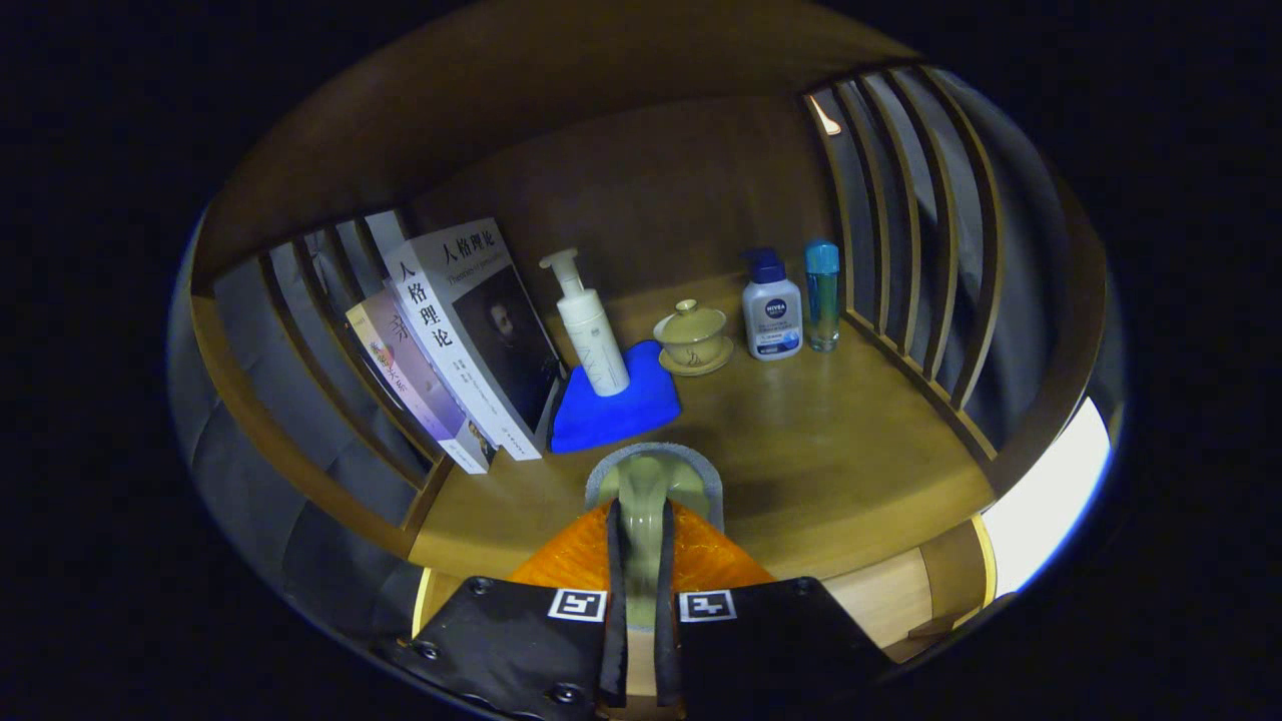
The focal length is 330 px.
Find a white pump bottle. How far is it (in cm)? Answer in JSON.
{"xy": [581, 308], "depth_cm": 30.4}
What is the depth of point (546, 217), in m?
0.331
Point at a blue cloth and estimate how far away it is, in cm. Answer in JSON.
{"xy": [598, 422], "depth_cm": 31.8}
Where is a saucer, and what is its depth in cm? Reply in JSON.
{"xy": [669, 364], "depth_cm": 37.1}
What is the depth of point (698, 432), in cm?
30.0
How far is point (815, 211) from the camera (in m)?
0.312
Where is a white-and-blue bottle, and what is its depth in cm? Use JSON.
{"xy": [772, 293], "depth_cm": 29.9}
